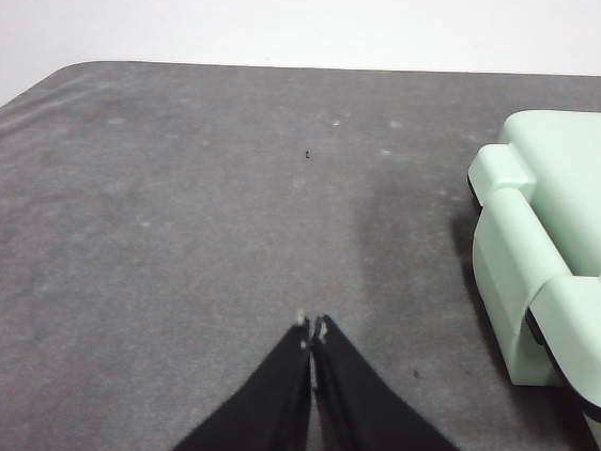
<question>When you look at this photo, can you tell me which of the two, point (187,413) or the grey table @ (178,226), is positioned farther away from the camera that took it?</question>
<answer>The grey table @ (178,226)</answer>
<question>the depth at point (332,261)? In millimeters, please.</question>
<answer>Around 328 millimeters</answer>
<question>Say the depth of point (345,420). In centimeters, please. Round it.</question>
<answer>Around 8 centimeters</answer>
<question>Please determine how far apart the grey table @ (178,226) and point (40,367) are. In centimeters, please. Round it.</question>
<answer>Around 13 centimeters</answer>
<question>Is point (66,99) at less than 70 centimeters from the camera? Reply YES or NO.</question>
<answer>YES</answer>
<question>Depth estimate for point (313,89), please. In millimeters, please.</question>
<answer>Around 610 millimeters</answer>
